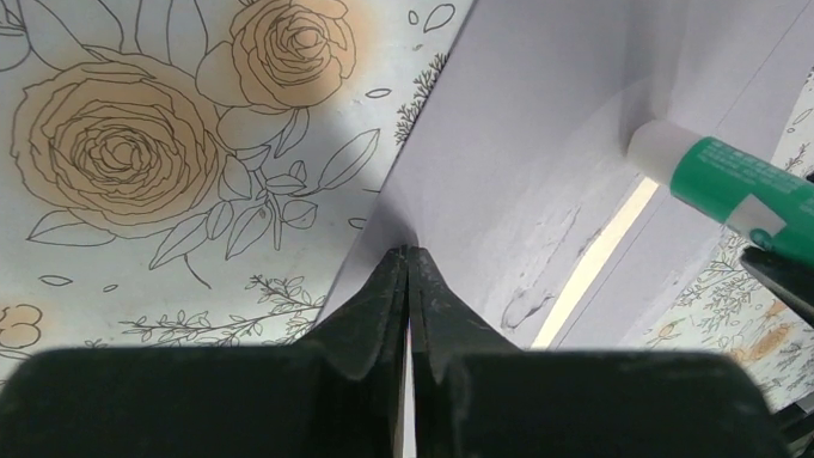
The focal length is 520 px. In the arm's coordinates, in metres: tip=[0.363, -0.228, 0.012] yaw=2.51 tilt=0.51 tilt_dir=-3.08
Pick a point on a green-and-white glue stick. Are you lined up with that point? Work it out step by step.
Green-and-white glue stick: at (797, 220)
Where the gripper would land: (404, 250)
Gap right in the picture ~ 0.075 m
Gap up in the picture ~ 0.026 m
Picture right, in the arm's axes = (cos(yaw), sin(yaw)) = (cos(2.51), sin(2.51)) = (-0.807, 0.590)
Picture up, in the arm's axes = (-sin(yaw), cos(yaw)) = (-0.590, -0.807)
Move = gap right * picture right + gap up * picture up = 0.075 * (-0.807, 0.590) + 0.026 * (-0.590, -0.807) = (-0.076, 0.023) m
Target = tip + move = (0.363, -0.228) + (-0.076, 0.023) = (0.287, -0.205) m
Length of the move = sqrt((-0.076)**2 + 0.023**2) = 0.079 m
Lined up (within 0.02 m)? 0.079 >= 0.02, so no
